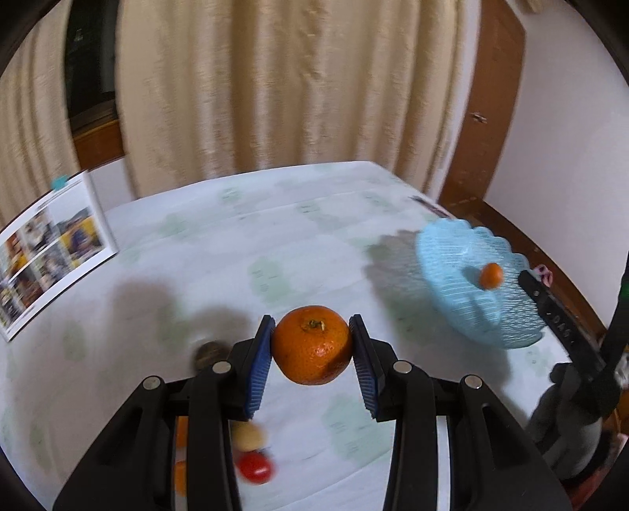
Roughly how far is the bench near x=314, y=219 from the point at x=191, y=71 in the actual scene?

0.446 metres

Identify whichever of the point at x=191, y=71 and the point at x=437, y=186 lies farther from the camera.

The point at x=437, y=186

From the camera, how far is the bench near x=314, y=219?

0.376 metres

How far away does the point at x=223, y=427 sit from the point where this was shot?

0.049 metres

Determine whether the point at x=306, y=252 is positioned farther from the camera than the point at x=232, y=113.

No

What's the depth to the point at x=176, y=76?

0.377 metres

